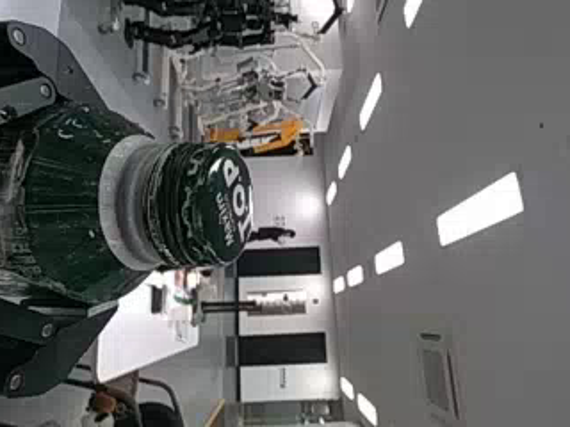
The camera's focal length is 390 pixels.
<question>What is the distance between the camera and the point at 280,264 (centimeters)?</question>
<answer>775cm</answer>
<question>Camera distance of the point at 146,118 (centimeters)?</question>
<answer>342cm</answer>
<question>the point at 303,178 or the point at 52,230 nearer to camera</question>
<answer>the point at 52,230</answer>
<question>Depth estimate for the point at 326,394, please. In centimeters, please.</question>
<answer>752cm</answer>
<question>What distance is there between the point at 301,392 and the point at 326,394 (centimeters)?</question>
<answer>49cm</answer>
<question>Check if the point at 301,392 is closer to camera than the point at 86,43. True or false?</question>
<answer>false</answer>
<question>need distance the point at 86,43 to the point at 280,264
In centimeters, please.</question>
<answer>583cm</answer>
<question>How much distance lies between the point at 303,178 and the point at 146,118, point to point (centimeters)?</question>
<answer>492cm</answer>
